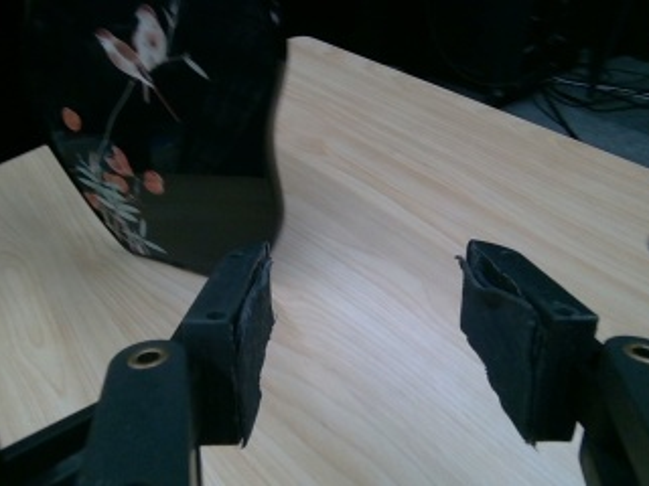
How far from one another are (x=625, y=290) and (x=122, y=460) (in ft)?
1.138

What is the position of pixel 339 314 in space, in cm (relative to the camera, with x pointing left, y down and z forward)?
(-1.1, 5.1, 31.1)

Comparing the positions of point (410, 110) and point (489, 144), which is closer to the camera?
point (489, 144)

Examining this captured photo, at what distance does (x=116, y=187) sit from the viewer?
0.318 meters

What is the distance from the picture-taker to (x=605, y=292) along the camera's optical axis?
305 mm

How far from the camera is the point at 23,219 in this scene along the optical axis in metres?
0.410

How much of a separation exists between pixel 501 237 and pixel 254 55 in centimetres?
23.5

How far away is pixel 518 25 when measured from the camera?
142.9 centimetres

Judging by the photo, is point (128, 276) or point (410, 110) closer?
point (128, 276)

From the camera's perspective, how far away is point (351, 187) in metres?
0.406

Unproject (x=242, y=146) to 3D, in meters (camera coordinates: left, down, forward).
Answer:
(0.047, -0.055, 0.254)

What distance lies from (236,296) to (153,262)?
30.8 centimetres

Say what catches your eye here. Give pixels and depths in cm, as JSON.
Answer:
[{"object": "plate", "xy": [171, 142], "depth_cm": 27.2}]

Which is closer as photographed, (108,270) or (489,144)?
(108,270)

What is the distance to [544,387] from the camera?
7.3cm

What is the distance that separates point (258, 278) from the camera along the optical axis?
90 mm

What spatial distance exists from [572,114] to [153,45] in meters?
1.728

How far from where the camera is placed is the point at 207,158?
0.269m
